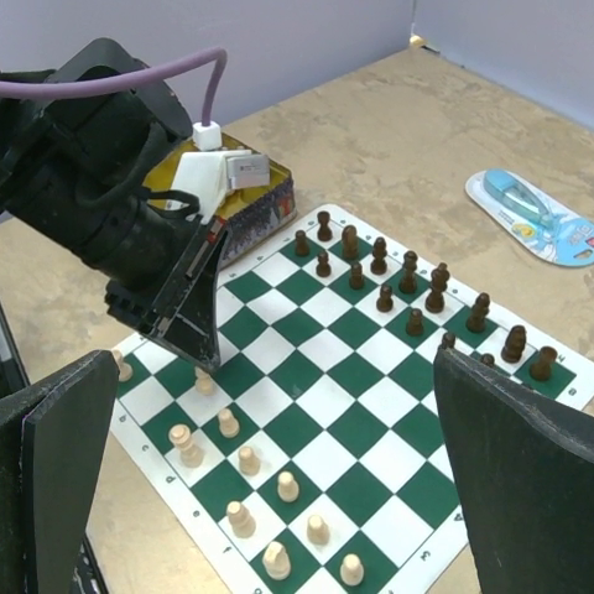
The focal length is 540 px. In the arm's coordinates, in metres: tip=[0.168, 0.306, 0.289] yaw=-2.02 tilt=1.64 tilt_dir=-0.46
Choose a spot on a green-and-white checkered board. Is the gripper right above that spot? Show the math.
Green-and-white checkered board: at (326, 376)
Spot straight below the gripper: below the image
Offset right in the image ≈ 0.010 m
Offset up in the image ≈ 0.182 m
Image right, in the arm's axes = (cos(yaw), sin(yaw)) = (cos(-2.02), sin(-2.02)) = (-0.434, -0.901)
Image up, in the arm's axes = (-sin(yaw), cos(yaw)) = (0.901, -0.434)
Move = offset right × image right + offset up × image up = 0.010 × (-0.434, -0.901) + 0.182 × (0.901, -0.434) = (0.160, -0.088) m
New position = tip + move = (0.168, 0.306) + (0.160, -0.088) = (0.328, 0.218) m
Length of the move = √(0.160² + (-0.088)²) = 0.183 m
Lined up (within 0.02 m)? 0.183 ≥ 0.02, so no
